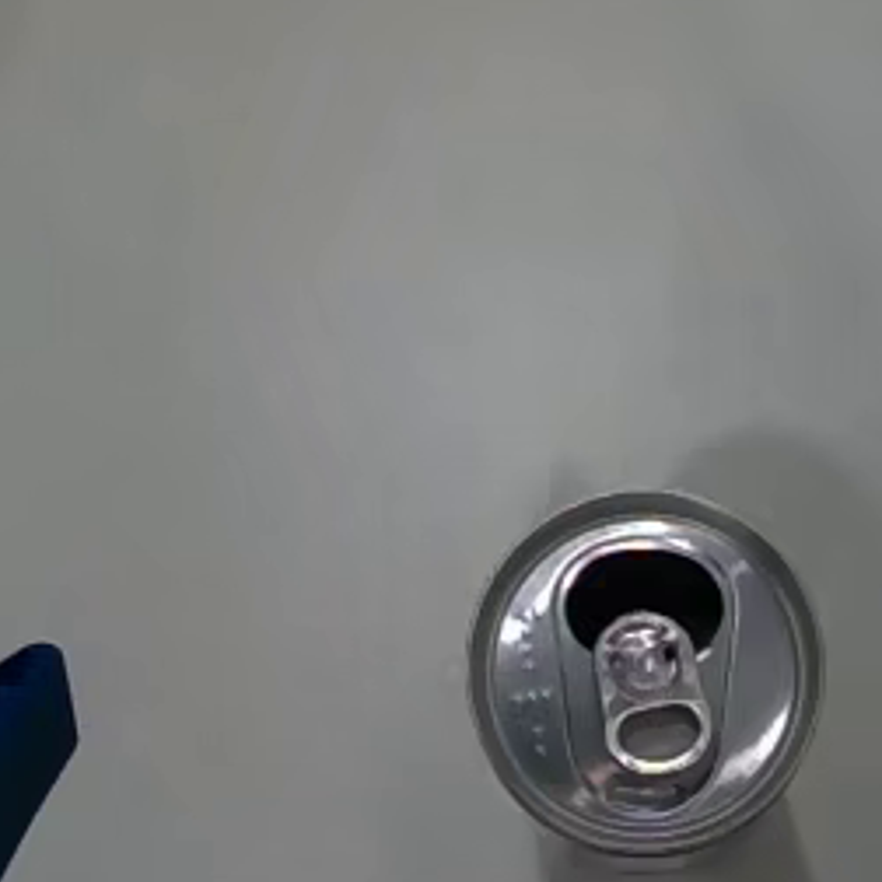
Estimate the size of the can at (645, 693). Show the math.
True span ~ 5.2 cm
Edges: (645, 495), (645, 859)
Apparent span = 859 - 495 = 364 px
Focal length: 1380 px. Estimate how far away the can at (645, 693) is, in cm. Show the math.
Distance from the camera = focal length * true span / apparent span = 1380 * 5.2 / 364 = 19.7 cm
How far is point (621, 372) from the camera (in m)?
0.332
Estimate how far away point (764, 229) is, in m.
0.347
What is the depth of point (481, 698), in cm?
19.9
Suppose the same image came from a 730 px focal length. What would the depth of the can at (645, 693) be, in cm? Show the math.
Distance from the camera = focal length * true span / apparent span = 730 * 5.2 / 364 = 10.4 cm
